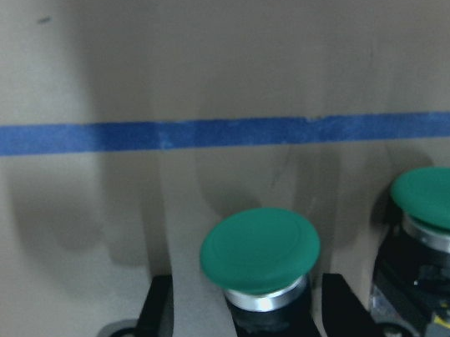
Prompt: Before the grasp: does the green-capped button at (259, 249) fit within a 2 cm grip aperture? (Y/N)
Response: N

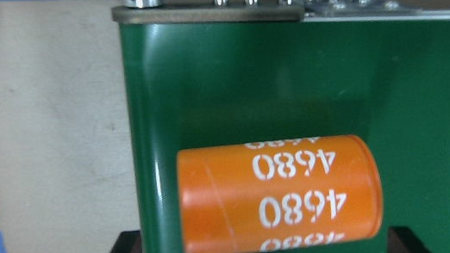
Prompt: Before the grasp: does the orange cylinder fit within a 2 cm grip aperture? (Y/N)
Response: N

